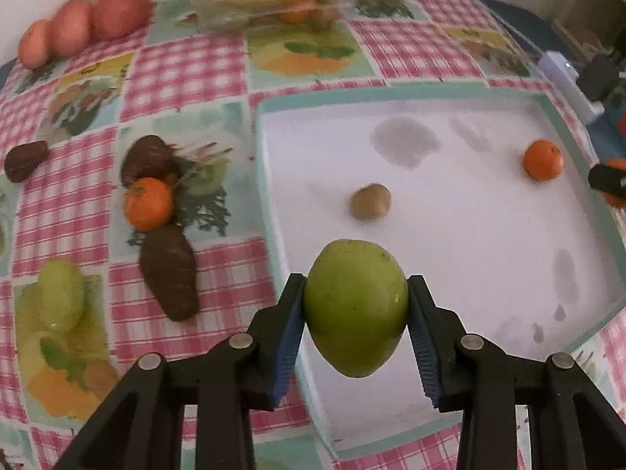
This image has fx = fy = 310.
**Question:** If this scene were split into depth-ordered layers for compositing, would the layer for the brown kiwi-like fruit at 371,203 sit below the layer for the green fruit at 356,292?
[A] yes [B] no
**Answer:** [A]

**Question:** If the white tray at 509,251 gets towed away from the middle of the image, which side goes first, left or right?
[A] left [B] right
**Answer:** [B]

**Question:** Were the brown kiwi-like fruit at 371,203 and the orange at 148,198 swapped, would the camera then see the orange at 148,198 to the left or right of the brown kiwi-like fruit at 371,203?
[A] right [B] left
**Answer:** [A]

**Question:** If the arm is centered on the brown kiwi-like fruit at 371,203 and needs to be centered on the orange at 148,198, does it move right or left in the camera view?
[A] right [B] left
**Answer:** [B]

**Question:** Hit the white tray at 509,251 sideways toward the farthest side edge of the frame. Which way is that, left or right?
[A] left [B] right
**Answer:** [A]

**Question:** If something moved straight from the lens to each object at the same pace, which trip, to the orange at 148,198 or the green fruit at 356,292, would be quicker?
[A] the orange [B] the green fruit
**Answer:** [B]

